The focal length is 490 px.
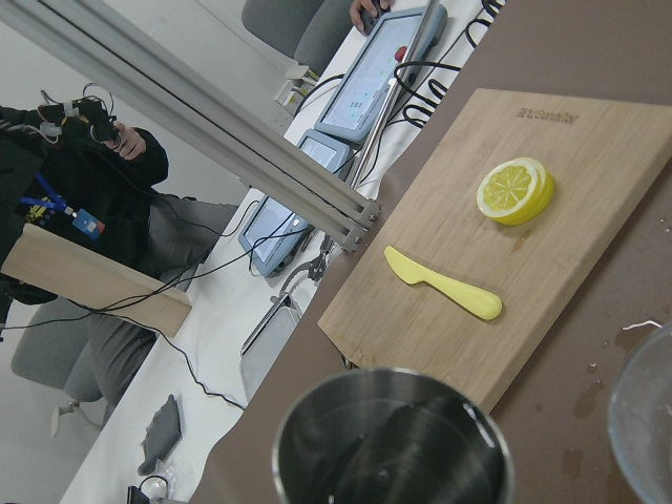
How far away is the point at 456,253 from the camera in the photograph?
0.443m

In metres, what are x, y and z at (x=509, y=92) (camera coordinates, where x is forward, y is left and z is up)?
(0.457, -0.162, 0.152)

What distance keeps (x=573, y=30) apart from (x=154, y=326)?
1032 millimetres

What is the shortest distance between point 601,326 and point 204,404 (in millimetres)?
846

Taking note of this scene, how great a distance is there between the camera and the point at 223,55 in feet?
7.461

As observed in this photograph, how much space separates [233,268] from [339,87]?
46.3 centimetres

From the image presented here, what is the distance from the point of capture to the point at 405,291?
18.81 inches

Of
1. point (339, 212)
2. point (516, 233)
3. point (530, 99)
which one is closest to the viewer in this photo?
point (516, 233)

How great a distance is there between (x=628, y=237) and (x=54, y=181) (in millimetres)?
1301

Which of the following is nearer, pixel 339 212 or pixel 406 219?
pixel 406 219

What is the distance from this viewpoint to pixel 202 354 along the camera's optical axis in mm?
1097

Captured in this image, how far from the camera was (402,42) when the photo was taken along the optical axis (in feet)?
2.717

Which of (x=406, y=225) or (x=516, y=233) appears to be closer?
(x=516, y=233)

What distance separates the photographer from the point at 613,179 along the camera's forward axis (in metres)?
0.355

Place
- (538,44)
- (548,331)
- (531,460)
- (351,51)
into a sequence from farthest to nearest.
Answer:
(351,51) > (538,44) > (548,331) > (531,460)

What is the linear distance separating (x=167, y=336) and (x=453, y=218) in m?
0.917

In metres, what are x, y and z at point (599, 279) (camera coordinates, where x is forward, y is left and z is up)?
(0.351, -0.189, -0.018)

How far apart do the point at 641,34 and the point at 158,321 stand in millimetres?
1070

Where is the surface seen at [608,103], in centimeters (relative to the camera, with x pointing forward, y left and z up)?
(37.5, -20.9, 11.7)

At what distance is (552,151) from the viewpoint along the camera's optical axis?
0.399m

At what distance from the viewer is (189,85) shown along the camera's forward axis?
1.539 ft

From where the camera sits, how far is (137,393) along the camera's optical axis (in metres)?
1.344

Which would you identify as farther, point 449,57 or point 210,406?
point 210,406
